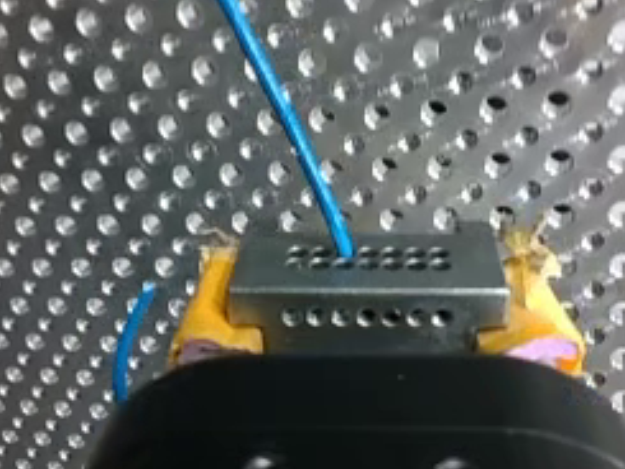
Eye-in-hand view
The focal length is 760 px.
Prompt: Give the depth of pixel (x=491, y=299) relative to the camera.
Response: The depth is 115 mm.

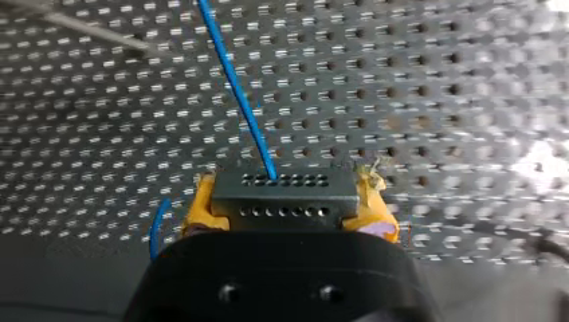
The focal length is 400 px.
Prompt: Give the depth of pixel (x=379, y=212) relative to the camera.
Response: The depth is 121 mm.

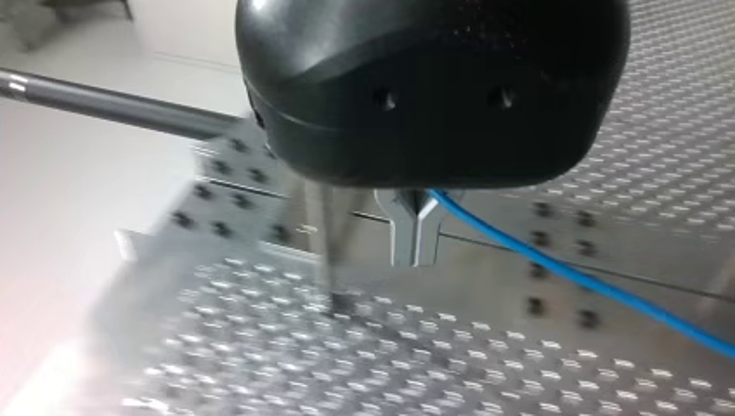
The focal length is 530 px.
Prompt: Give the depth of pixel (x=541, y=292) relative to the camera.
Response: The depth is 335 mm.

